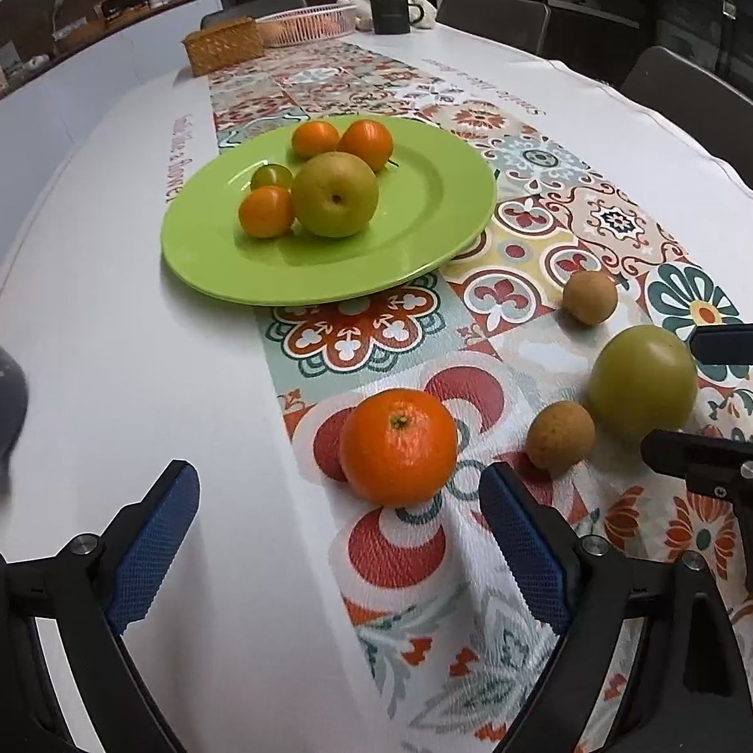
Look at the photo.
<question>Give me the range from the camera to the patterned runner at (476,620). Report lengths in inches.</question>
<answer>~4.3 in</answer>
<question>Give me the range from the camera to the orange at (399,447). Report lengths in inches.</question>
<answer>~4.6 in</answer>
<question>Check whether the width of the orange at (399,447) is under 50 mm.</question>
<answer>yes</answer>
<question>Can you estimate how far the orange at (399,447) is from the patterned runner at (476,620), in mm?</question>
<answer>~72 mm</answer>
